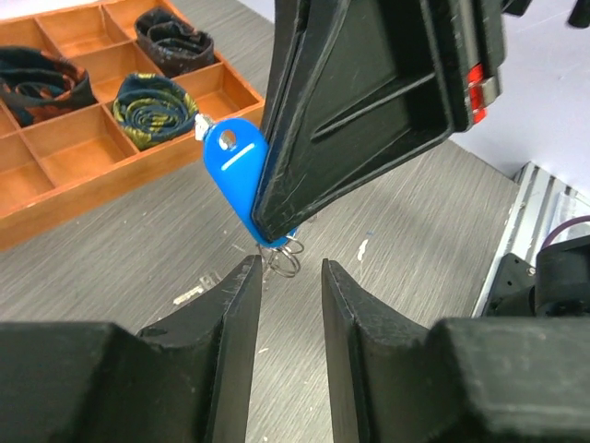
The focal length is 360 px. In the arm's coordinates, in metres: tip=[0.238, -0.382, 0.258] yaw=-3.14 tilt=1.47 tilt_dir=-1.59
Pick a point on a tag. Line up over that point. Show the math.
Tag: pixel (237, 176)
Spot straight below the gripper: (289, 264)
Error right in the picture ≈ -0.026 m
Error up in the picture ≈ 0.008 m
Picture right, in the arm's axes = (cos(yaw), sin(yaw)) = (cos(-3.14), sin(-3.14)) = (-1.000, -0.002)
Picture up, in the arm's axes = (-sin(yaw), cos(yaw)) = (0.002, -1.000)
Move = error right × picture right + error up × picture up = -0.026 × (-1.000, -0.002) + 0.008 × (0.002, -1.000) = (0.026, -0.008) m
Goal = tip + move = (0.238, -0.382) + (0.026, -0.008) = (0.264, -0.390) m
Length of the move = √(0.026² + (-0.008)²) = 0.027 m
Lined up to begin with (within 0.02 m)? 0.027 ≥ 0.02, so no
